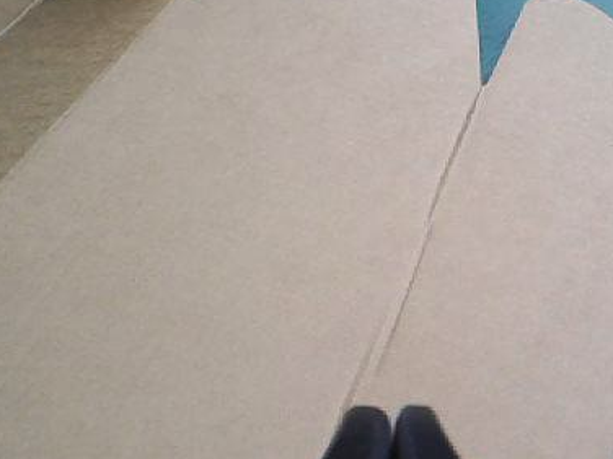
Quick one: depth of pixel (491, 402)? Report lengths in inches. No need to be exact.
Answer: 12 inches
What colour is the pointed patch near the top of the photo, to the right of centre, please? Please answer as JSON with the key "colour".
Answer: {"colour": "teal"}
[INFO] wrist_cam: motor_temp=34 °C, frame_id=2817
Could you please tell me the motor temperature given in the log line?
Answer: 34 °C
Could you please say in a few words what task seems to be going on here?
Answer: Possibly handling or opening cardboard flaps
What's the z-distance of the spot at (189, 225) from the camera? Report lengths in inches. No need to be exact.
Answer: 15 inches
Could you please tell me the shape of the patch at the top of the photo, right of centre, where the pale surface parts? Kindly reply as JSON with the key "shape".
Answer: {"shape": "triangle"}
